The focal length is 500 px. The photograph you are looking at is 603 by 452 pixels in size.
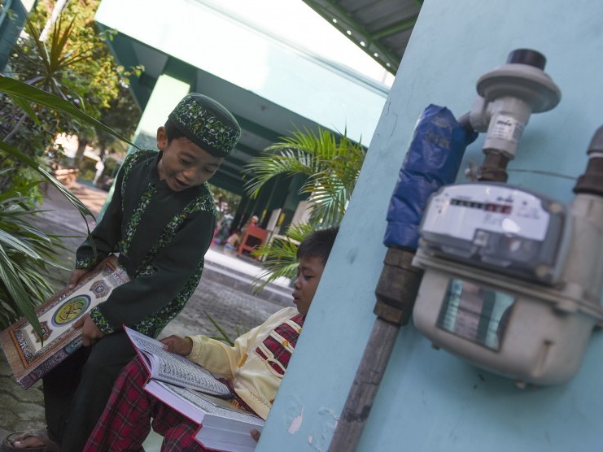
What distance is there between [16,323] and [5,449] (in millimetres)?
423

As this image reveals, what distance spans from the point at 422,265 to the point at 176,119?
4.09 feet

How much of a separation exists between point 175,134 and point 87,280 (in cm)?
59

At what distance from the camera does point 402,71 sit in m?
1.14

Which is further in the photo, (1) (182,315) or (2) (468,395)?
(1) (182,315)

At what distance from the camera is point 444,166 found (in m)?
0.83

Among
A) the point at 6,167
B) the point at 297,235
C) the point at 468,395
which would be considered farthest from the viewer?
the point at 6,167

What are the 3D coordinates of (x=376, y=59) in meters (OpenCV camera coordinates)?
(0.81, -1.80, 5.42)

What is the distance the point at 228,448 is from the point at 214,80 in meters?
7.19

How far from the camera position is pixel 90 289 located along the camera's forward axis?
68.4 inches

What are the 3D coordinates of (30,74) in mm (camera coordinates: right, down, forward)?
(-2246, -1259, 4222)

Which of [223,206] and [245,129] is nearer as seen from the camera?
[245,129]

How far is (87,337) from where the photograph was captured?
5.42ft

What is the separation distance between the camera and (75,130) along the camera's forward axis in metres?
4.87

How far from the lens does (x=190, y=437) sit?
1234 millimetres

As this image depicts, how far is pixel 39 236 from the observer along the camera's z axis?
91.3 inches

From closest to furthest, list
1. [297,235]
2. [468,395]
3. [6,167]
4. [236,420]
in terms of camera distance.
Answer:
[468,395], [236,420], [297,235], [6,167]

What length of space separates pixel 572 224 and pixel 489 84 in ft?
0.81

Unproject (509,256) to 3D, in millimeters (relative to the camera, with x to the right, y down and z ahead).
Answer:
(255, 37, 611)

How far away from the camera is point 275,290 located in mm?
8497

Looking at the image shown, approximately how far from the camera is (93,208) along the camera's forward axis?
14.3 meters

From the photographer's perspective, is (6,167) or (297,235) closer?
(297,235)

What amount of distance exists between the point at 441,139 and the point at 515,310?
12.5 inches
